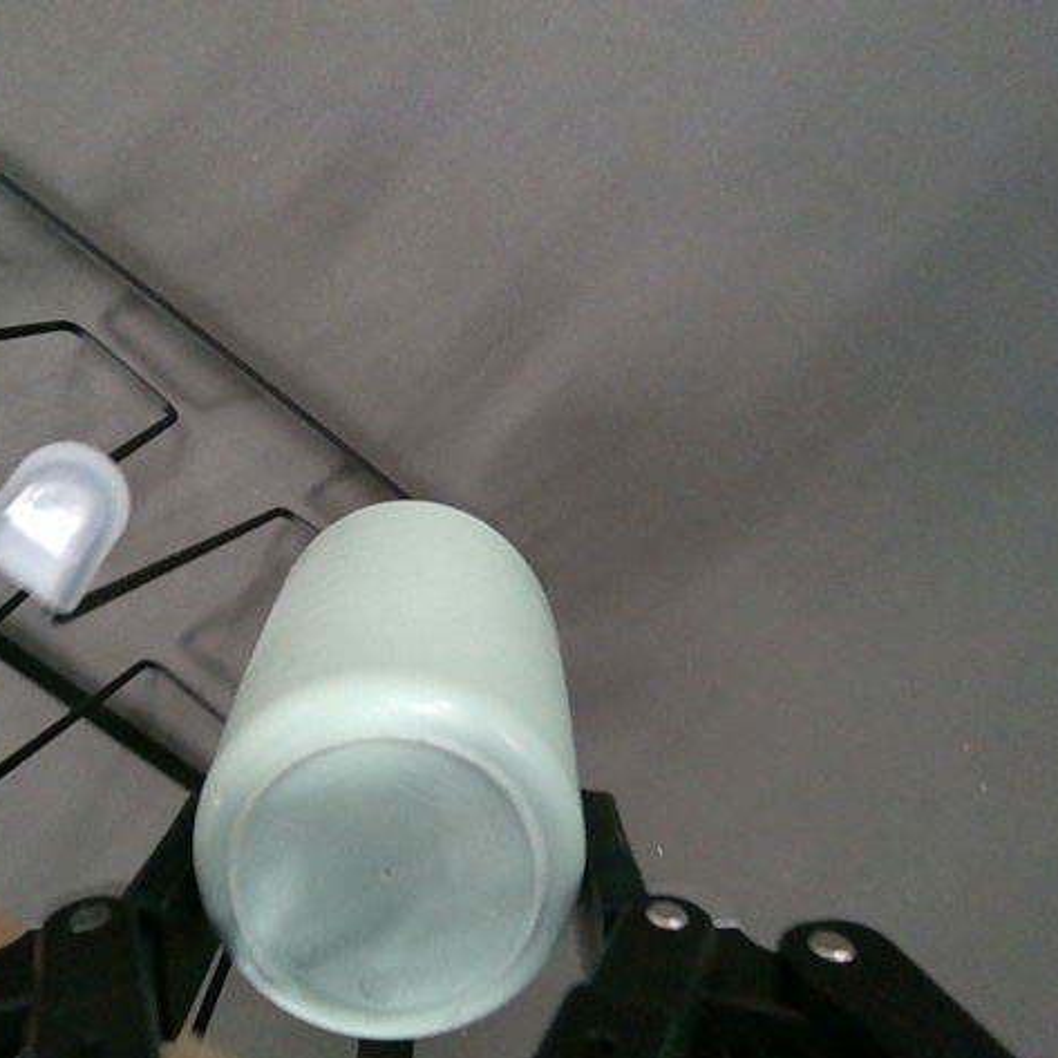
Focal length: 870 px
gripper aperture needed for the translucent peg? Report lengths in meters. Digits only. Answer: 0.018
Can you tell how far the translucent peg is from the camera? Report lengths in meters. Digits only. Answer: 0.134
